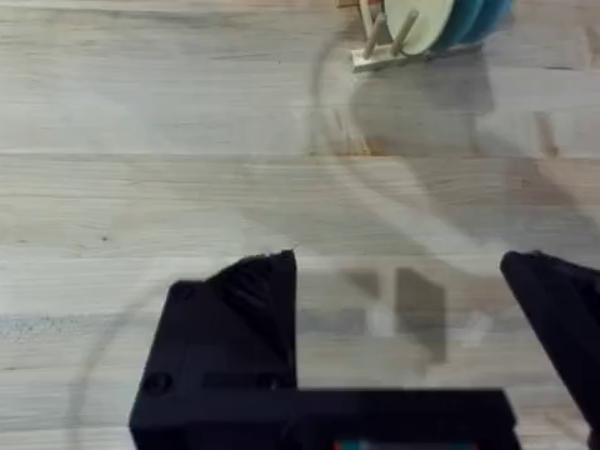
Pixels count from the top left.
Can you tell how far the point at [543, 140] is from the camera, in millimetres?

About 433 millimetres

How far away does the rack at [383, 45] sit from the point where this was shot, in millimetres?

About 426 millimetres

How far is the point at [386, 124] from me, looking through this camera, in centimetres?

About 42.4 centimetres

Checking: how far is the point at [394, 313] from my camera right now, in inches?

About 15.7 inches

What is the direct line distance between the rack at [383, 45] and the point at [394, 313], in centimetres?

About 24.6 centimetres

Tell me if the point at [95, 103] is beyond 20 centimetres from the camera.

Yes

